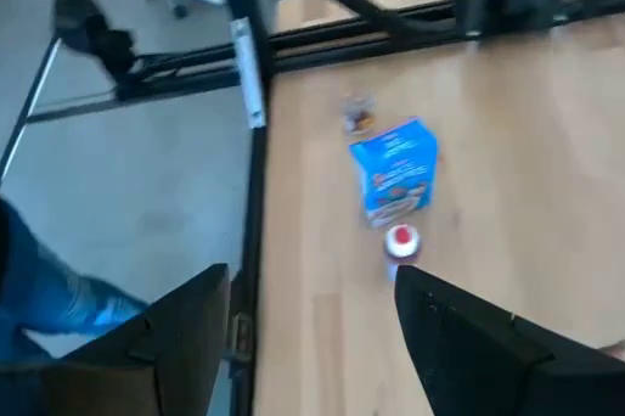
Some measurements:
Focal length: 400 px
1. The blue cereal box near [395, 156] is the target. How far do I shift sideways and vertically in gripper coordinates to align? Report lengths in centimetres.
It's 10.0 cm right and 2.4 cm down.
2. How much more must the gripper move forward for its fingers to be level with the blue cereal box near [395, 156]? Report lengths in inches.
Roughly 10.9 in.
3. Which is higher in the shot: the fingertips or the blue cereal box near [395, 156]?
In the shot, the blue cereal box near [395, 156] appears higher than the fingertips.
